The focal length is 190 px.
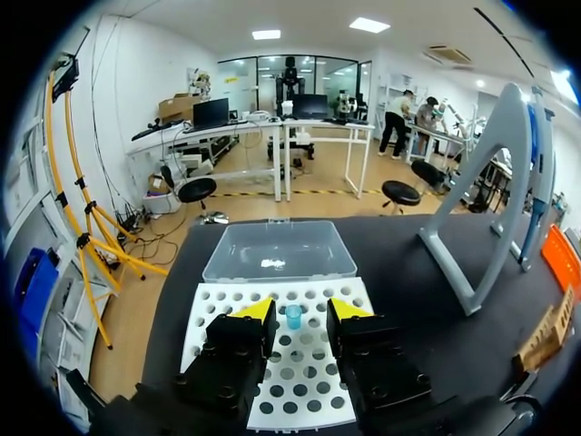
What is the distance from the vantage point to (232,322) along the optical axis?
0.258ft

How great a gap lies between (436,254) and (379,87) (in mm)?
4822

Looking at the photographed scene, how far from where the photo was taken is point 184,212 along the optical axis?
1.684m

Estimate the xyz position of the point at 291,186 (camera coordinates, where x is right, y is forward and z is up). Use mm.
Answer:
(-92, 2074, 445)

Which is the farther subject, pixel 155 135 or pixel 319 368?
pixel 155 135

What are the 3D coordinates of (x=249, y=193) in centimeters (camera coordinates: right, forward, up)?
(-53.9, 196.5, 36.3)

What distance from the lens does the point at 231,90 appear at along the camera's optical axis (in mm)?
4133

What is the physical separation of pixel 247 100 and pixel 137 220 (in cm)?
454.0

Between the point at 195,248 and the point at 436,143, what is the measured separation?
227.97 inches

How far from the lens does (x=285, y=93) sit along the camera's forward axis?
2.382 m

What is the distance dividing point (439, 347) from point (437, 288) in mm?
85

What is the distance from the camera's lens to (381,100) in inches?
136.94

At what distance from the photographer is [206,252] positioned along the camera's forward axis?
0.807 ft

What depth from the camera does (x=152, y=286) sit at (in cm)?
101.4

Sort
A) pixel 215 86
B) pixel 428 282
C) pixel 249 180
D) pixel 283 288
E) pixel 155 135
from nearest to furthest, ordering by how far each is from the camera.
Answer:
pixel 283 288 → pixel 428 282 → pixel 155 135 → pixel 249 180 → pixel 215 86

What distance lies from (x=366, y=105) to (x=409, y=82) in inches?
64.26

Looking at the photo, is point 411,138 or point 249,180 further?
point 411,138

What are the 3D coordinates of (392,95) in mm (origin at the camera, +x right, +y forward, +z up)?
(2125, 3307, 3036)

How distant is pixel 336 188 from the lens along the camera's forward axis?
6.741 ft

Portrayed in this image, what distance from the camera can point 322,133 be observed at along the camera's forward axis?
12.979 ft

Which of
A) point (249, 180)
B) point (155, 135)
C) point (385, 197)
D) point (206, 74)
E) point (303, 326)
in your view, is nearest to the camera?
point (303, 326)

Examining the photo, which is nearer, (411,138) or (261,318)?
(261,318)

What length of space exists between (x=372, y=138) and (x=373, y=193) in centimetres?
308.3
